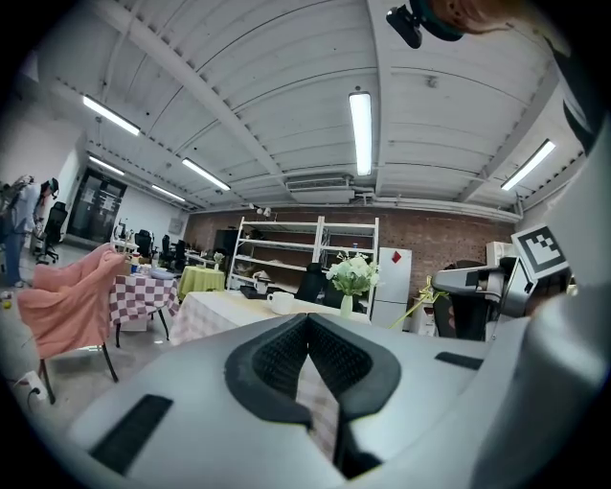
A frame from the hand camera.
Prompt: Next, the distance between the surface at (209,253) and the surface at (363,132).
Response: Roughly 15.5 feet

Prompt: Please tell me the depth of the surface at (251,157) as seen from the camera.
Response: Roughly 8.0 feet

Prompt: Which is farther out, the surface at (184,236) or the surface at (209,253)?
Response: The surface at (184,236)

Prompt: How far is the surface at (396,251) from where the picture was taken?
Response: Roughly 6.8 feet

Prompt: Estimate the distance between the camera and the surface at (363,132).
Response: Roughly 4.2 feet

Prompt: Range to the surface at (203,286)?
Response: Roughly 5.7 feet

